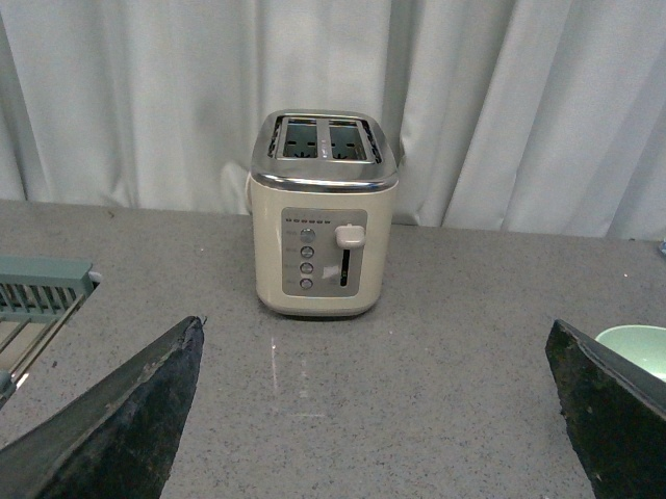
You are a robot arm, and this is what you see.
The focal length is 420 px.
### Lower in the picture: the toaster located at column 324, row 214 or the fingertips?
The fingertips

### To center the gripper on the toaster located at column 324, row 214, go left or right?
Left

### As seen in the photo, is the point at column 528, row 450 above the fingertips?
No

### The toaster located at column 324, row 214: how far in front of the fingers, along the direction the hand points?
28.8 cm

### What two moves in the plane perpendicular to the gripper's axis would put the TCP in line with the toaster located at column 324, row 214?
Left 1.8 cm, down 9.9 cm

